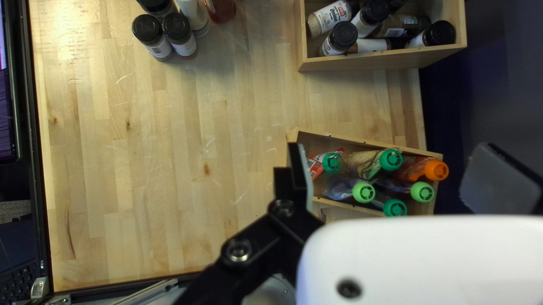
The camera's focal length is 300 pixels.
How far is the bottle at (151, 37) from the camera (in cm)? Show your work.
True size: about 3.7 cm
Endpoints: (142, 43), (162, 32)
Apparent size = sqrt((162 - 142)^2 + (43 - 32)^2) = 23 px
Depth = focal length * true size / apparent size = 300 * 3.7 / 23 = 48.3 cm
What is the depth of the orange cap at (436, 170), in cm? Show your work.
True size: about 3.6 cm
Endpoints: (424, 170), (448, 170)
Apparent size = 448 - 424 = 24 px
Depth = focal length * true size / apparent size = 300 * 3.6 / 24 = 45.0 cm
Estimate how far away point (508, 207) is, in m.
0.126
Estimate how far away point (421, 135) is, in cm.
62.9
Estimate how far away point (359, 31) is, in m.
0.557
